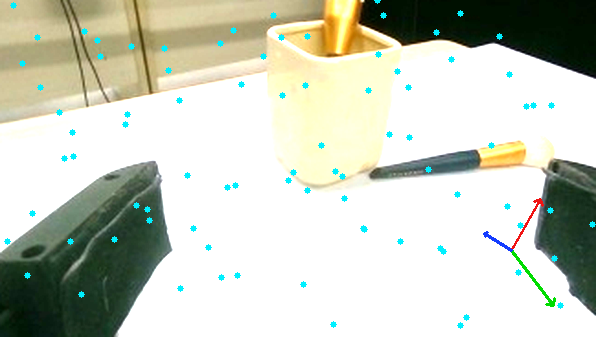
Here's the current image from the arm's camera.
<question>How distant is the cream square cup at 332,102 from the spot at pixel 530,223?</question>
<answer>From the spot at pixel 530,223 to the cream square cup at 332,102 it is 0.176 m.</answer>
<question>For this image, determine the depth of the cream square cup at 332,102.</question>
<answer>In camera coordinates, the cream square cup at 332,102 has a depth of 0.269 m.</answer>
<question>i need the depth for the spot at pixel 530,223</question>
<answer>The range from the camera to the spot at pixel 530,223 is 0.294 m.</answer>
